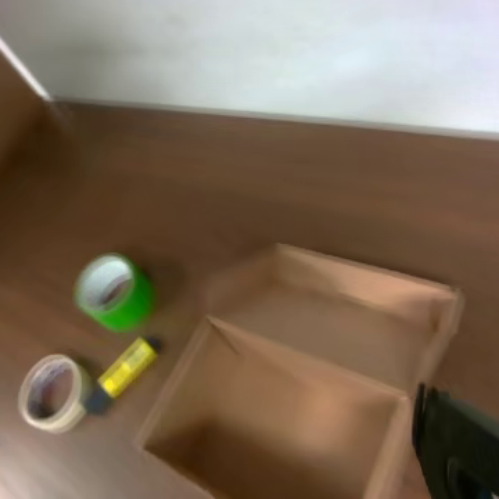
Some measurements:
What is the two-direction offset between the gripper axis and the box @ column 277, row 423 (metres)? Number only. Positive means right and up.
[+0.076, -0.280]
